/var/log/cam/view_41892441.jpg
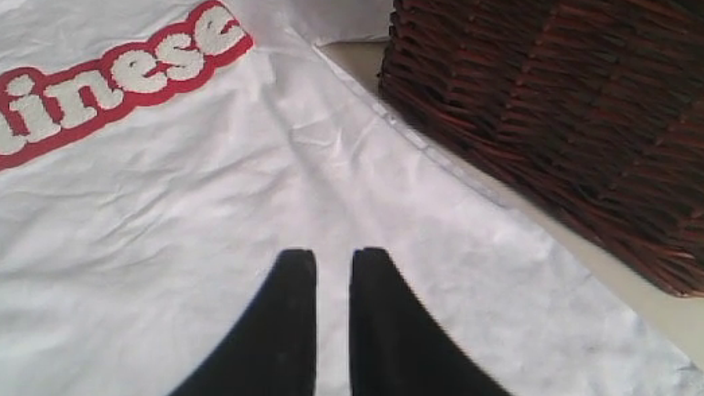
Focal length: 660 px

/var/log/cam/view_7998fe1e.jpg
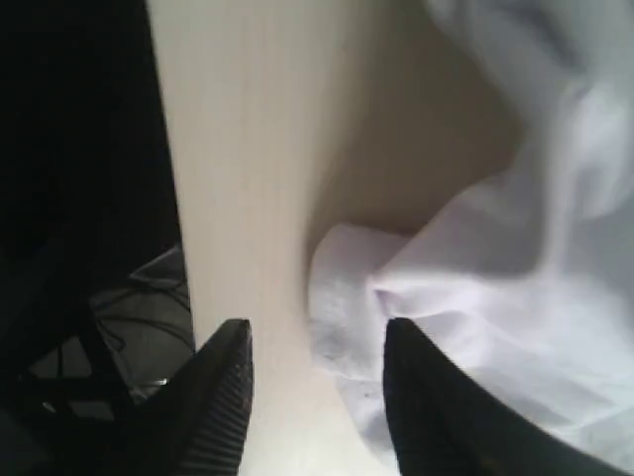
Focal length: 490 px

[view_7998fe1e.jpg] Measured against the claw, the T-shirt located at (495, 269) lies right.
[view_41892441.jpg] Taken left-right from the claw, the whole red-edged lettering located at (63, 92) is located 19.8 centimetres to the left.
